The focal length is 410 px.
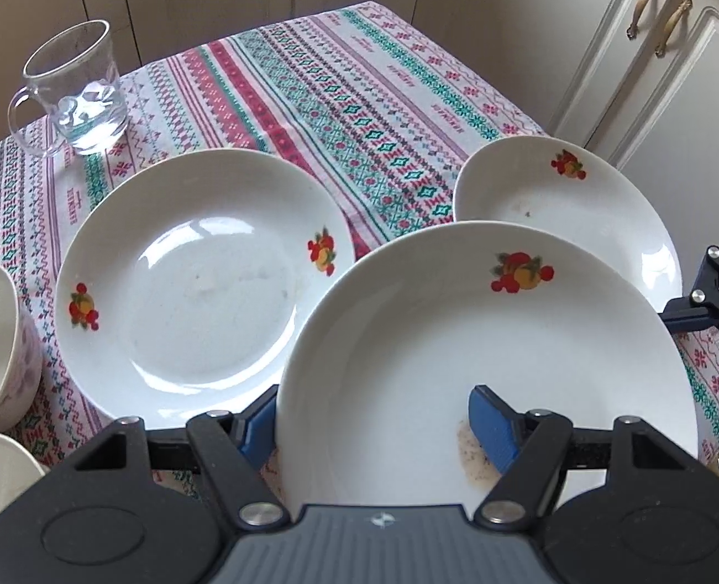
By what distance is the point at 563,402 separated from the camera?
0.15 m

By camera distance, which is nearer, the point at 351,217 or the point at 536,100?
the point at 351,217

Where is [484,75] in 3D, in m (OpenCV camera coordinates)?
(0.310, -0.548, 0.903)

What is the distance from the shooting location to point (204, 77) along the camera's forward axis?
13.20 inches

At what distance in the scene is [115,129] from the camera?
0.28m

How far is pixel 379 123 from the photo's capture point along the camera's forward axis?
31.6 cm

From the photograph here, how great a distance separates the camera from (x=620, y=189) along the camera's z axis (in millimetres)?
270

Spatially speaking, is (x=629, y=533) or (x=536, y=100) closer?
(x=629, y=533)

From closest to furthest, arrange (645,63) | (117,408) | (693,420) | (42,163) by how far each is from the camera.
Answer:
(693,420)
(117,408)
(42,163)
(645,63)

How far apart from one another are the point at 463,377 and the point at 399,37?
384 mm

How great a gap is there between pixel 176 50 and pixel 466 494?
0.98 metres

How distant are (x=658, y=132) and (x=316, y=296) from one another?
74.4 cm

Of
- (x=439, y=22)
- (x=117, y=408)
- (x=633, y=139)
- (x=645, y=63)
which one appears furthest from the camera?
(x=439, y=22)

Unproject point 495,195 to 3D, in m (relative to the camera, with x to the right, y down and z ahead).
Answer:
(0.094, -0.067, 0.270)

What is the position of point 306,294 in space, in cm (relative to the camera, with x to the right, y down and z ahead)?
(-3.0, 0.2, 23.2)

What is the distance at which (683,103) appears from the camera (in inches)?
19.66

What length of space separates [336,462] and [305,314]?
0.10m

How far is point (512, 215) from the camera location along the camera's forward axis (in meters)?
0.28

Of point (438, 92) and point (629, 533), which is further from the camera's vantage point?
point (438, 92)

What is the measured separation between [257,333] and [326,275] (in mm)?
51

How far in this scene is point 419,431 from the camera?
0.484ft

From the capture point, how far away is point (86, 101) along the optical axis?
0.793ft

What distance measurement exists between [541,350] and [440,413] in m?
0.05
